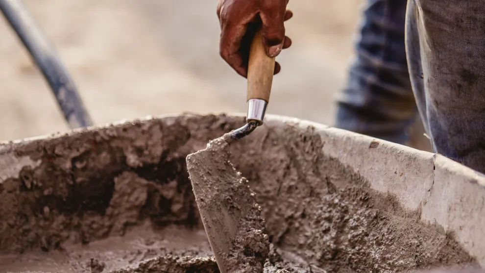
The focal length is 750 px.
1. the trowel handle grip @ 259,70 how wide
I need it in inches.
About 1.4 inches
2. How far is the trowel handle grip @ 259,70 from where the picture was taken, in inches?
About 40.9 inches
